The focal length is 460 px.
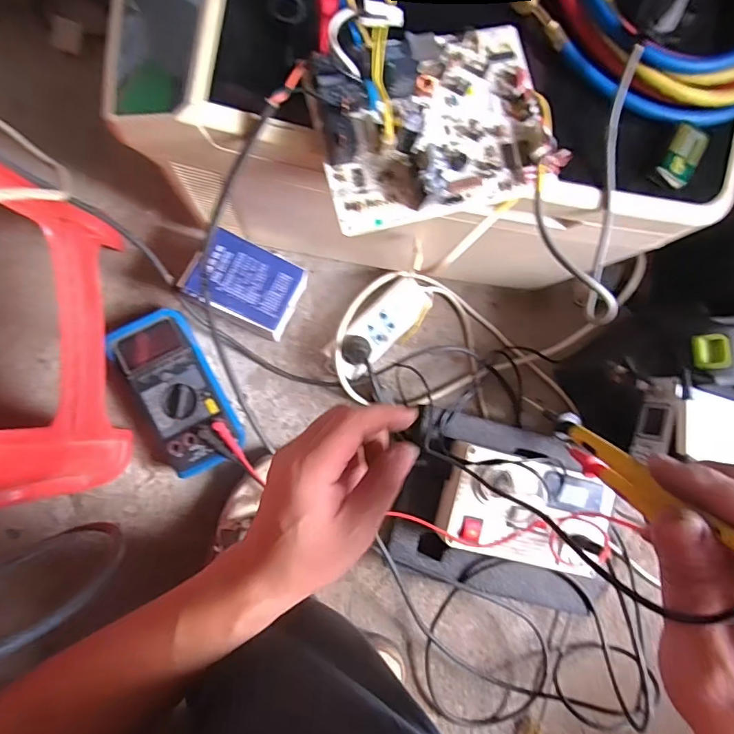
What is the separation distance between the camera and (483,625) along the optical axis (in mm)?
626

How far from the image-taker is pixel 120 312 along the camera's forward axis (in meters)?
0.59

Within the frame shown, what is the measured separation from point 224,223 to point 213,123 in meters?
0.23

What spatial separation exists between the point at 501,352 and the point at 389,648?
406 millimetres

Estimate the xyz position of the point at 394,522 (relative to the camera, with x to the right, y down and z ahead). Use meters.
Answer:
(0.035, 0.193, 0.576)

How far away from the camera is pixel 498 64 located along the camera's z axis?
34.3 centimetres

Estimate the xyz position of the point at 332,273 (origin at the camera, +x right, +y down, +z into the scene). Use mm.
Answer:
(-47, -127, 634)

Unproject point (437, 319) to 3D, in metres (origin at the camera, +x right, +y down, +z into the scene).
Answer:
(0.099, -0.067, 0.652)

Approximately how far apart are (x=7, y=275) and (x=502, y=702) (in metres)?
0.84

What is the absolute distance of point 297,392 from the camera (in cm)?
61.4

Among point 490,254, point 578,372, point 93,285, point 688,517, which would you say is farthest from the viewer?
point 578,372

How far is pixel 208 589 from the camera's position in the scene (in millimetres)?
272

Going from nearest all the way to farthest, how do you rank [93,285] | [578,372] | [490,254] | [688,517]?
1. [688,517]
2. [93,285]
3. [490,254]
4. [578,372]

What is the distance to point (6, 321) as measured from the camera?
0.57 metres

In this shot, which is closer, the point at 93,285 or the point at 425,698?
the point at 93,285

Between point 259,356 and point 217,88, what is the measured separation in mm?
343

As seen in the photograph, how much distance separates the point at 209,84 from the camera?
1.046 ft

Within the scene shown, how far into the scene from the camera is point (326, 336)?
62.1 cm

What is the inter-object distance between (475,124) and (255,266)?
289 mm

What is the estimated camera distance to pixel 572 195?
0.37 m

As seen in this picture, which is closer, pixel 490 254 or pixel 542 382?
pixel 490 254

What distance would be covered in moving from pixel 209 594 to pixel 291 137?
302 millimetres

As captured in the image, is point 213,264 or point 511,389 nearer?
point 213,264
